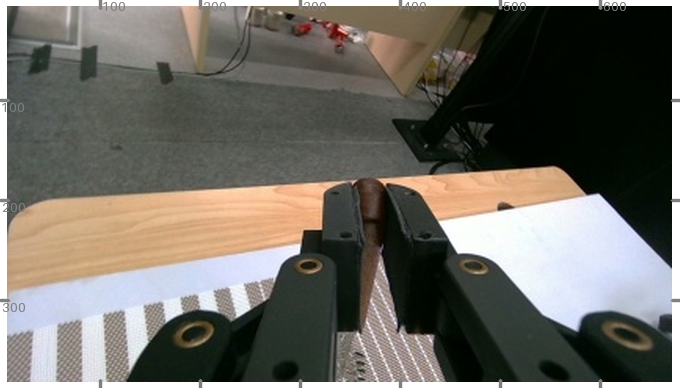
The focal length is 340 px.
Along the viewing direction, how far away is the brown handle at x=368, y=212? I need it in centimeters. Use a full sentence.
The brown handle at x=368, y=212 has a depth from the camera of 10.6 cm.
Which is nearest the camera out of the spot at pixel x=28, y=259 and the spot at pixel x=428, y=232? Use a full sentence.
Of the spot at pixel x=28, y=259 and the spot at pixel x=428, y=232, nearest the camera position is the spot at pixel x=428, y=232.
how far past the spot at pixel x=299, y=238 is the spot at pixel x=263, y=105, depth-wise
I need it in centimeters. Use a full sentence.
The depth gap between the spot at pixel x=299, y=238 and the farther spot at pixel x=263, y=105 is 119.7 cm.
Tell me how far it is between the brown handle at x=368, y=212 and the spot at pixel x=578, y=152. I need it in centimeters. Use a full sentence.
The distance separating the brown handle at x=368, y=212 and the spot at pixel x=578, y=152 is roughly 145.2 cm.
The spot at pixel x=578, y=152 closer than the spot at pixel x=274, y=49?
Yes.
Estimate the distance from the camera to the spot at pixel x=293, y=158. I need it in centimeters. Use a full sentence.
In camera coordinates, the spot at pixel x=293, y=158 has a depth of 138.2 cm.
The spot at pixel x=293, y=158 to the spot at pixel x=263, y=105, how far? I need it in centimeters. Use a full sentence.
A string stretched from the spot at pixel x=293, y=158 to the spot at pixel x=263, y=105 would measure 33.4 cm.
